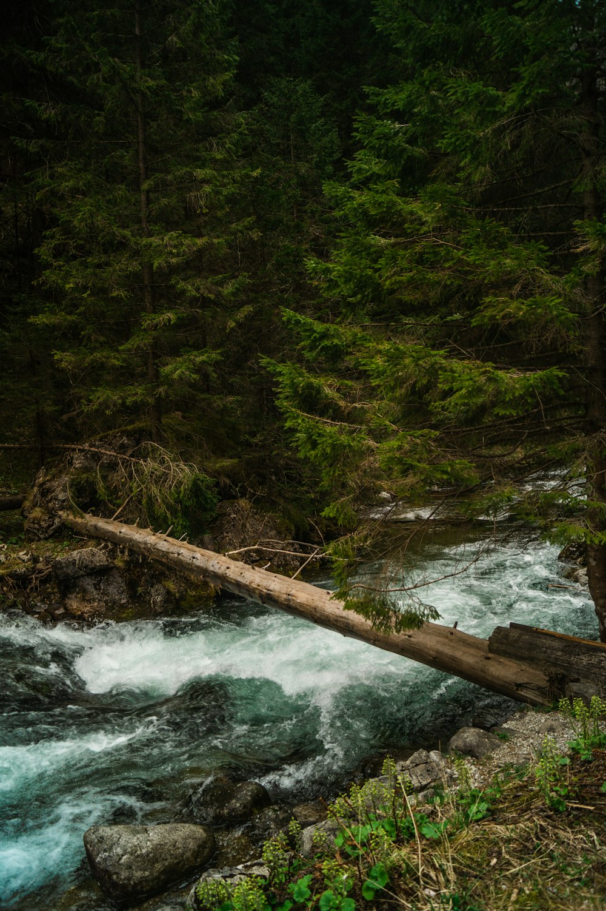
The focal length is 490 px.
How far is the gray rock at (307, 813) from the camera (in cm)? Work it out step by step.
Edge pixels: (294, 819), (326, 806)
True size ≈ 34.3 cm
Size in the image = √((326 - 294)² + (819 - 806)²) = 35 px
Distance from the camera = focal length × true size / size in the image = 490 × 34.3 / 35 = 480.2 cm
